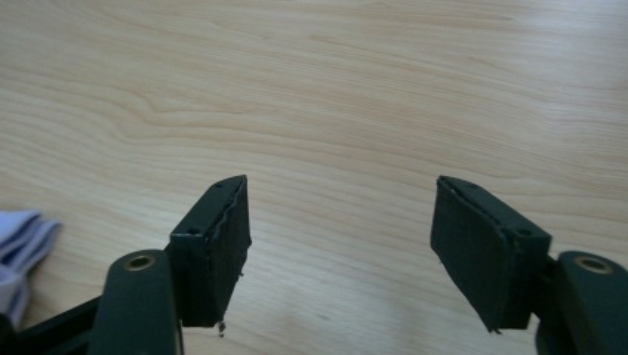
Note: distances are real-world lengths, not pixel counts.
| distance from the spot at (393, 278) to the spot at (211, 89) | 17.0 cm |
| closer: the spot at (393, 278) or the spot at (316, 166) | The spot at (393, 278) |
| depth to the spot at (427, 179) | 16.4 cm |
